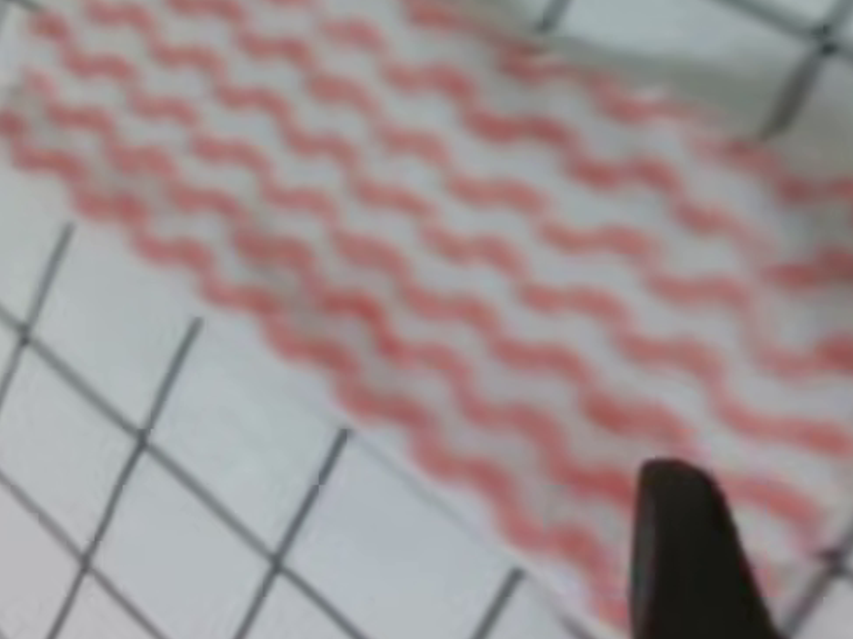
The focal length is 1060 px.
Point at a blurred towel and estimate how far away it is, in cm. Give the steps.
Location: (431, 200)
Edges: (352, 417), (540, 53)
Size in the image = sqrt((540 - 352)**2 + (417 - 53)**2) = 410 px
Actual size ~ 8.8 cm
Depth = focal length * actual size / size in the image = 1060 * 8.8 / 410 = 22.8 cm
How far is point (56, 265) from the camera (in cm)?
28.1
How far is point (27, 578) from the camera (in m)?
0.29
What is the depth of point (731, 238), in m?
0.20
